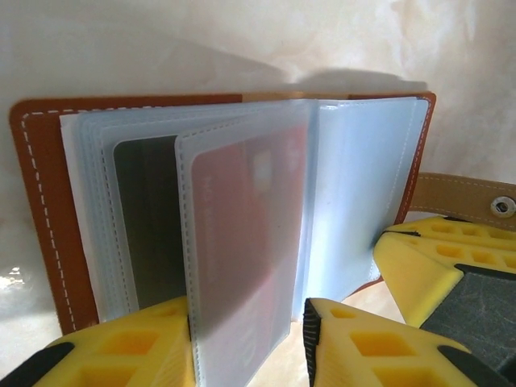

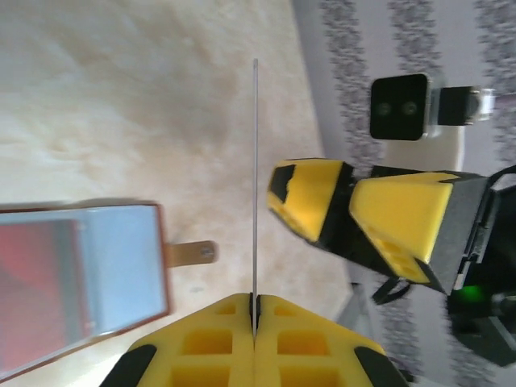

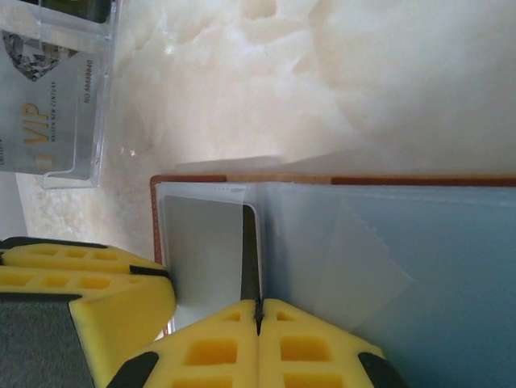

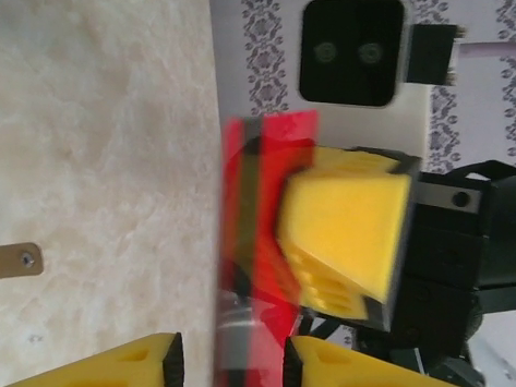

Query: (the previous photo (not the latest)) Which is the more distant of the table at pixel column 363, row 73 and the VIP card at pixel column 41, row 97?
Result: I think the VIP card.
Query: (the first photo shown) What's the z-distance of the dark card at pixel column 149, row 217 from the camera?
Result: Somewhere near 8.2 cm.
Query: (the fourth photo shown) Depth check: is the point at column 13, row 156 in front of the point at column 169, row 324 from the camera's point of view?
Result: yes
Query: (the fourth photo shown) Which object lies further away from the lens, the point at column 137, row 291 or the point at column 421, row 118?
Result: The point at column 137, row 291 is deeper.
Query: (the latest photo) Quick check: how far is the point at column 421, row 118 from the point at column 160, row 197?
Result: I'd say 39.0 cm.
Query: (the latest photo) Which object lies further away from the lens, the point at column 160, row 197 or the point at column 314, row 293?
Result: The point at column 160, row 197 is the more distant one.
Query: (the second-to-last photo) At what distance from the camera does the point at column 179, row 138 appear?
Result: The point at column 179, row 138 sits about 12.9 cm away.
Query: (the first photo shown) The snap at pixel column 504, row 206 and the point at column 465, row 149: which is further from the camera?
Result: The point at column 465, row 149 lies farther out.
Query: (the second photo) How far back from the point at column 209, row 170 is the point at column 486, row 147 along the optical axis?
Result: It's 20.4 cm deeper.
